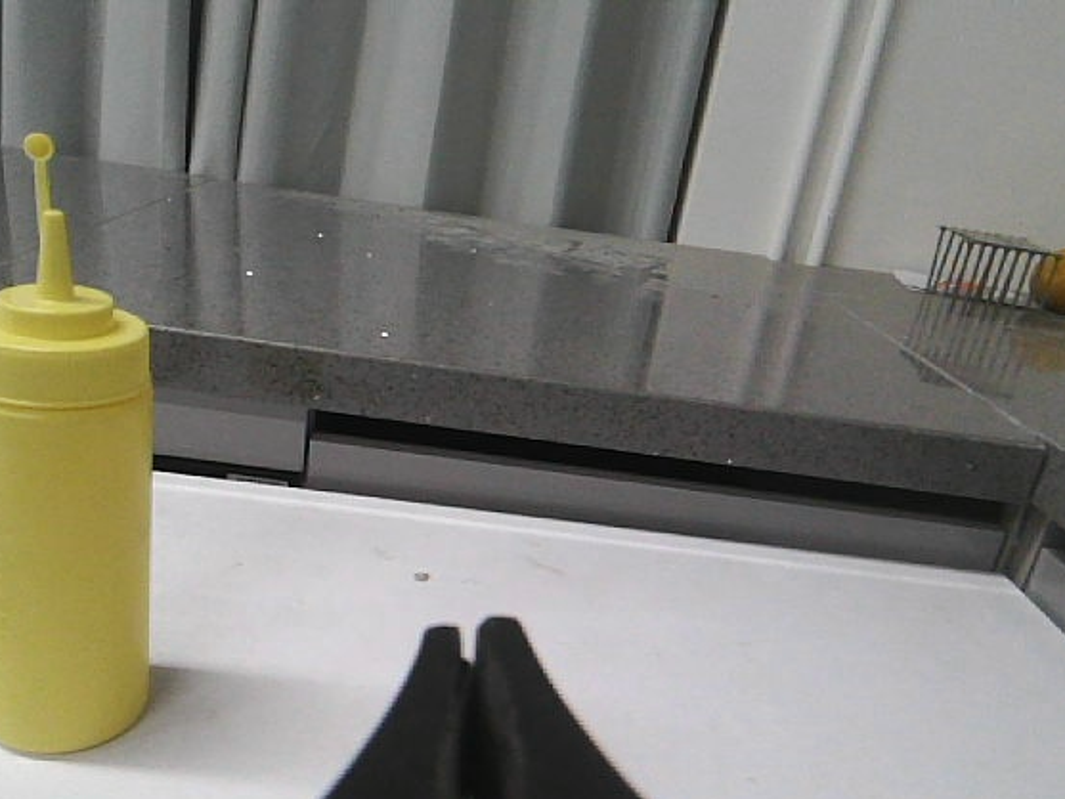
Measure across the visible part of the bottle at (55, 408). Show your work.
Real size ≈ 19.7 cm
Endpoints: (55, 211), (55, 752)
Size in the image = 752 - 211 = 541 px
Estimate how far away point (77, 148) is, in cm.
115.4
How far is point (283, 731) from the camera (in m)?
0.39
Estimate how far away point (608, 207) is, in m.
1.17
